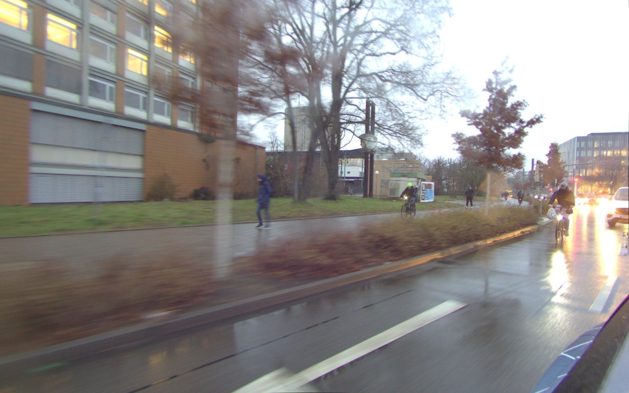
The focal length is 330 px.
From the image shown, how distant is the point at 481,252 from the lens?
389 inches

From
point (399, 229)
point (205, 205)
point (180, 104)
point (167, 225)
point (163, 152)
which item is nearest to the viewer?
point (180, 104)

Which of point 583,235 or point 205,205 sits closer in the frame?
point 583,235

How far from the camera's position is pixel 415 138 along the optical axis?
18412 millimetres

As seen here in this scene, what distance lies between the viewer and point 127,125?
63.2 feet

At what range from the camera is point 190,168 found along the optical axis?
23.6 metres

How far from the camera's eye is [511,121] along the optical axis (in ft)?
42.5

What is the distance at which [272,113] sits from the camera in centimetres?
481

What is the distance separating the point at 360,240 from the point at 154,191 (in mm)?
16895

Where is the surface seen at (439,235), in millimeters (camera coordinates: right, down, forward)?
(3273, 1041, 8250)

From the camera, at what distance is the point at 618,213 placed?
15876mm

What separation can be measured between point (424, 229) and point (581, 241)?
5823mm

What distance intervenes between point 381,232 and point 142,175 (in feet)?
58.2

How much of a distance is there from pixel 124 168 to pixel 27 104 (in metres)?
5.46

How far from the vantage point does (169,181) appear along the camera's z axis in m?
20.5

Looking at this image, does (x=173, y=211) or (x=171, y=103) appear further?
(x=173, y=211)

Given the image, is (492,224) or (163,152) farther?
(163,152)

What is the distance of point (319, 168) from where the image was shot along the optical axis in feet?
98.7

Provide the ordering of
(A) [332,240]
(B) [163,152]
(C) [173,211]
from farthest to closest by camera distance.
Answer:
(B) [163,152] > (C) [173,211] > (A) [332,240]

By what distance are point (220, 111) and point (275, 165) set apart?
28436 mm

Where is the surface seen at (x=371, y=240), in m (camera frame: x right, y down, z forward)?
(1.42, 1.06, 7.54)

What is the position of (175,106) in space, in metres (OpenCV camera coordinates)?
(-1.93, -1.19, 4.66)

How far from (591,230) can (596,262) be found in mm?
8483
